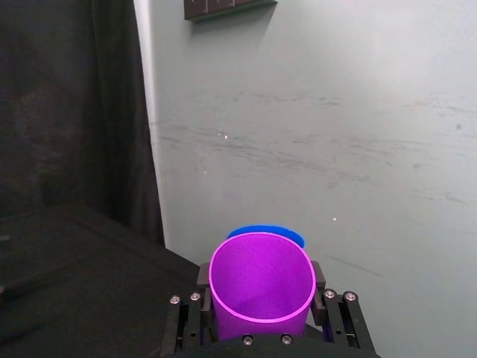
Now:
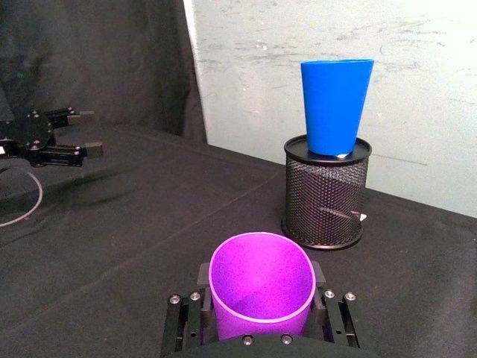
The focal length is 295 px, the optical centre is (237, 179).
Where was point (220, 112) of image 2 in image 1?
[180, 191]
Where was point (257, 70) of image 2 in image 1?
[217, 156]
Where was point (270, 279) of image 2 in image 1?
moved
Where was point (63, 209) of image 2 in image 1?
out of view
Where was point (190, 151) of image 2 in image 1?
[134, 253]
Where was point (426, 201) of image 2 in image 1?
[383, 312]
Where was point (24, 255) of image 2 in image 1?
out of view
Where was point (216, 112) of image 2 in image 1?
[176, 190]
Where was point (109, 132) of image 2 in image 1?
[52, 215]
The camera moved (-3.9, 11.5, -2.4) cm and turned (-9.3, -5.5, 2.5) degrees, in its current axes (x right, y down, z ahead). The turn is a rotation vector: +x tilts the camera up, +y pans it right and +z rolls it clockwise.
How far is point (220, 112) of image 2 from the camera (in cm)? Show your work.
Same point in image 1: (180, 191)
Lens distortion: small
With the camera's turn undone = (180, 191) rotated by (9.3, 5.5, -2.5) degrees = (208, 145)
Shift in y = 145 - 112 = 33 px
Pixels from centre = 145 - 179 = -34 px
Depth = (focal length * move down - pixels from centre * move ahead) / shift = (295 * 11.5 - (-34) * (-2.4)) / 33 = (3392.5 - 81.6) / 33 = 3310.9 / 33 = 100.3 cm
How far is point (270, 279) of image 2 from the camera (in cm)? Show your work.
Same point in image 1: it moved, so can't triangulate
Depth ≈ 16.8 cm
